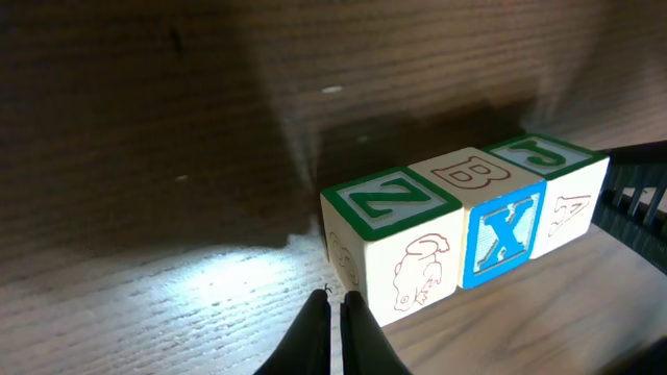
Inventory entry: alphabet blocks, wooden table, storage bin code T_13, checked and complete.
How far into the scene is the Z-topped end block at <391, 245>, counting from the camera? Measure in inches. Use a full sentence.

Measured from the camera, the Z-topped end block at <391, 245> is 3.2 inches away.

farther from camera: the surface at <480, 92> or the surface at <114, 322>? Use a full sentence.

Of the surface at <480, 92> and the surface at <114, 322>, the camera is farther from the surface at <480, 92>.

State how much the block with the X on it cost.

Can't tell from the photo

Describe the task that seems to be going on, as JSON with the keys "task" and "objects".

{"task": "lining up or picking up toy blocks with a gripper", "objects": ["letter blocks"]}

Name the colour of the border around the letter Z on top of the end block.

Green

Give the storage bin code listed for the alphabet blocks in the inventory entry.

The storage bin code for the alphabet blocks is T_13.

